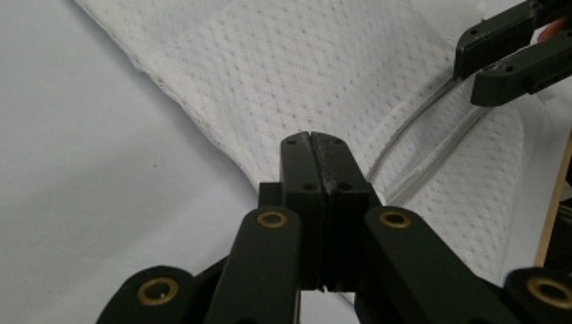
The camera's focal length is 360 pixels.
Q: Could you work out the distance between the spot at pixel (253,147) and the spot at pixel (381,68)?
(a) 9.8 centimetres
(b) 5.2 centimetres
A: a
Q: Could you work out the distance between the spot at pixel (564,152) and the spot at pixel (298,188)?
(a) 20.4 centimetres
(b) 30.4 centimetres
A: b
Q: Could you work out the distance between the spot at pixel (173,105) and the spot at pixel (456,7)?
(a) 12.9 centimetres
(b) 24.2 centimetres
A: b
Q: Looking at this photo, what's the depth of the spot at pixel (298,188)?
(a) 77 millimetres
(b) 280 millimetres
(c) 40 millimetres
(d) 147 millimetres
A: a
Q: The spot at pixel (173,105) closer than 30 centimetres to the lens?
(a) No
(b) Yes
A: b
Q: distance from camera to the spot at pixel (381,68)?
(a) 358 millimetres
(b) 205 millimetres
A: b
